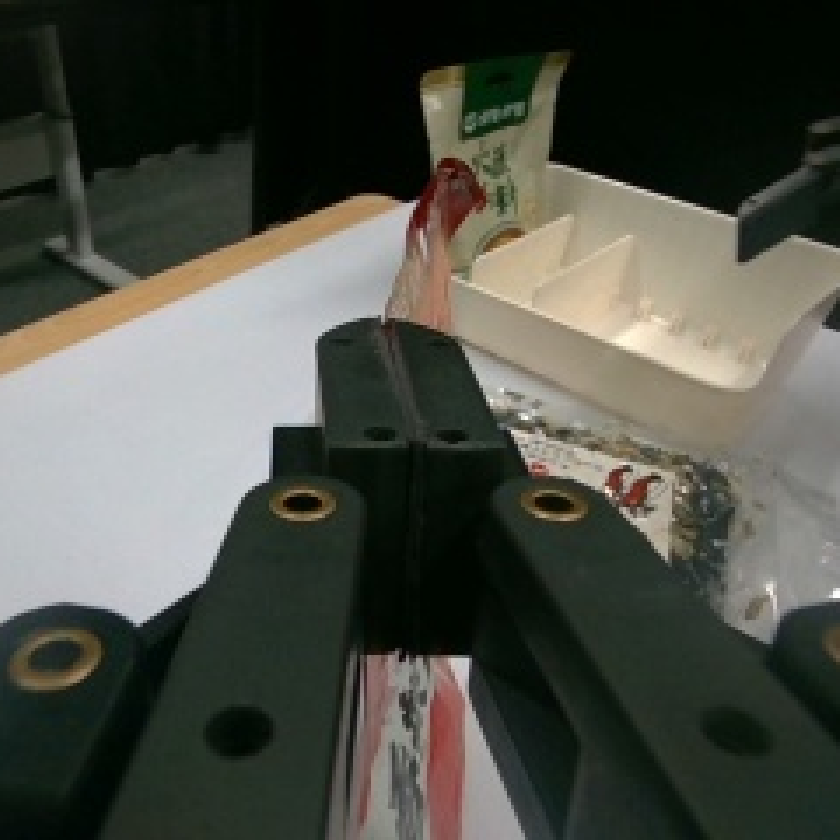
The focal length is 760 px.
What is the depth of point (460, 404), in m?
0.097
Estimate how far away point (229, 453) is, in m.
0.433
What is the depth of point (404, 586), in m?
0.091
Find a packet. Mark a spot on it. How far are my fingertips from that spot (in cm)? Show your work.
Where the fingertips would meet: pixel (365, 387), depth ≈ 10.8 cm
Packet: pixel (488, 96), depth ≈ 49.7 cm
Ahead = object depth − fingertip depth = 49.7 − 10.8 = 38.9 cm
Right of the fingertips ≈ 9.7 cm
Down from the fingertips ≈ -20.9 cm
Straight-line distance = √(ahead² + right² + down²) = √(38.9² + 9.7² + (-20.9)²) = 45.2 cm
